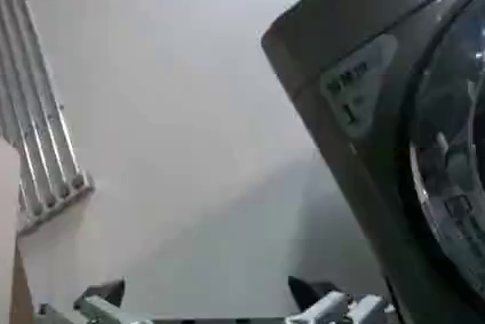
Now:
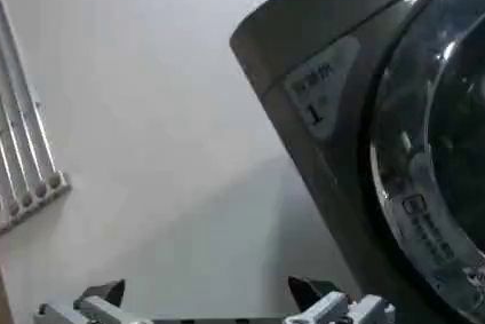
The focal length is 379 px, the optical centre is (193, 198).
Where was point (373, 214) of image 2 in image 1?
[412, 215]
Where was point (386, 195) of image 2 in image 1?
[426, 195]
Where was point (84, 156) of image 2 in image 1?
[106, 157]
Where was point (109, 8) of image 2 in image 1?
[132, 11]
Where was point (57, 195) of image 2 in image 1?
[80, 195]
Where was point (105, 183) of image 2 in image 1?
[128, 184]
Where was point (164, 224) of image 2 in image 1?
[186, 226]
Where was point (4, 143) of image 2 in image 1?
[28, 144]
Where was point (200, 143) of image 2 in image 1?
[223, 145]
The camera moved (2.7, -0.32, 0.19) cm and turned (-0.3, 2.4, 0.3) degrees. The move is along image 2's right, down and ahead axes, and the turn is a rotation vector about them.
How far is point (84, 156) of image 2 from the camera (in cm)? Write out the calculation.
Match in image 1: (106, 157)
Lens distortion: small
Corrected for the turn = (106, 157) rotated by (0.3, -2.4, -0.3) degrees = (89, 155)
Shift in x = 89 − 84 = 5 px, too small to triangulate
Depth ≈ 172.0 cm
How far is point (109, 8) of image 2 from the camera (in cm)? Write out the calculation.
Match in image 1: (132, 11)
Lens distortion: small
Corrected for the turn = (132, 11) rotated by (0.3, -2.4, -0.3) degrees = (114, 7)
Shift in x = 114 − 109 = 5 px, too small to triangulate
Depth ≈ 176.1 cm
